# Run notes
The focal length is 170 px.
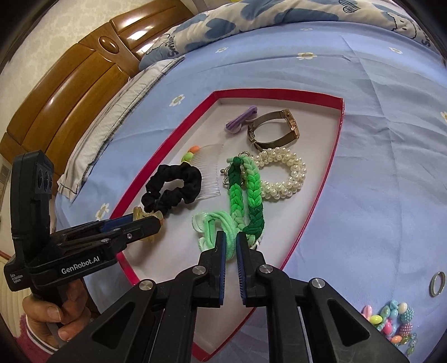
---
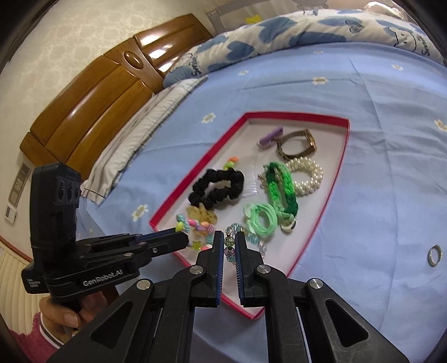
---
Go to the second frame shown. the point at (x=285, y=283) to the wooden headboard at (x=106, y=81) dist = 1193 millimeters.
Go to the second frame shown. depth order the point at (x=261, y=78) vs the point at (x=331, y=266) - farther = The point at (x=261, y=78).
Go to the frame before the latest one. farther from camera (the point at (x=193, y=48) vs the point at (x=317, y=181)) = The point at (x=193, y=48).
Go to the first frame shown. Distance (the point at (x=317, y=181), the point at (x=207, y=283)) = 127 millimeters.
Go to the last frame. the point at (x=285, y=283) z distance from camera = 64 millimeters.
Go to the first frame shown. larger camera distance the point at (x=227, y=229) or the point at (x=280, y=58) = The point at (x=280, y=58).
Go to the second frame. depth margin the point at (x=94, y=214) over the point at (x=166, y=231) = 274 millimeters.
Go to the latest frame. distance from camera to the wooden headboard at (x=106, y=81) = 675 millimeters.
